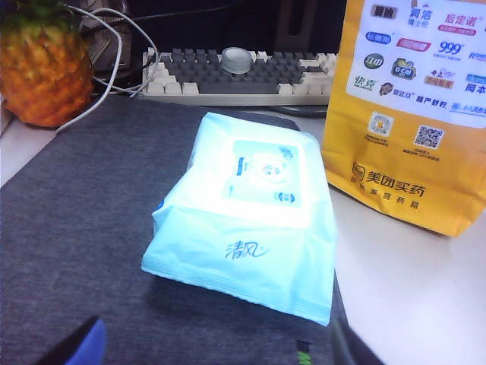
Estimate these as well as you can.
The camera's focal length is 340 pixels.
how far from the pineapple at pixel (x=46, y=72) are the gripper tips right now
No need to be exact.
Answer: approximately 39 centimetres
Can you tell me the distance from the gripper's fingers to the bag at pixel (x=244, y=226)? No need to be exact.
Answer: approximately 13 centimetres
